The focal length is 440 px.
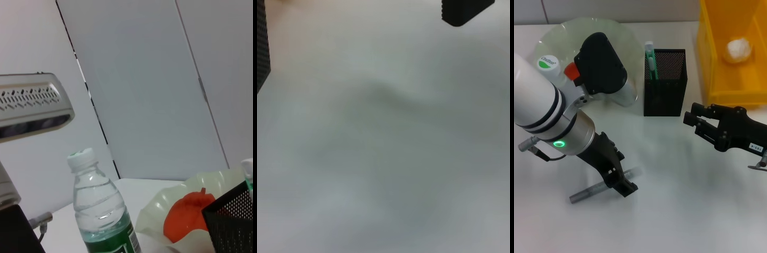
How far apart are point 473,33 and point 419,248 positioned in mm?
144

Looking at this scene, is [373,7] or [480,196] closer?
[480,196]

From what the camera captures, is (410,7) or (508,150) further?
(410,7)

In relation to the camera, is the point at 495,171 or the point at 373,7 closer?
the point at 495,171

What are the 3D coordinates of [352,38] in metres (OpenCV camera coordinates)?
(-0.019, -0.055, 0.277)

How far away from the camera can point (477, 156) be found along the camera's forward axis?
25.6 centimetres

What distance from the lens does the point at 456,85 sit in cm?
27.4

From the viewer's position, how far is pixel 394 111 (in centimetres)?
25.9

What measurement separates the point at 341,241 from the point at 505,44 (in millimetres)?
164

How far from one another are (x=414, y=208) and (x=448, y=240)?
2.3 centimetres

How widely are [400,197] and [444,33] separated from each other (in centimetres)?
11.5

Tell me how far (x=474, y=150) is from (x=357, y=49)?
0.303ft

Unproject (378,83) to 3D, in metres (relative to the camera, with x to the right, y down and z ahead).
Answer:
(-0.003, -0.026, 0.266)

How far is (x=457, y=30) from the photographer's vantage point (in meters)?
0.293

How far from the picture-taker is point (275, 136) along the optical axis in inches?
9.46

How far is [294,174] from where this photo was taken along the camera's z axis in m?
0.233

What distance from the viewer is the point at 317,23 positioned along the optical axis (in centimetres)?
27.8

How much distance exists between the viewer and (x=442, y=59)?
281 millimetres

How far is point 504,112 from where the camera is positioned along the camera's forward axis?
0.890 feet

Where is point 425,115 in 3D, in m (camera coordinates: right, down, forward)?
(0.025, -0.006, 0.262)

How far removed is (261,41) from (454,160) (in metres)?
0.122
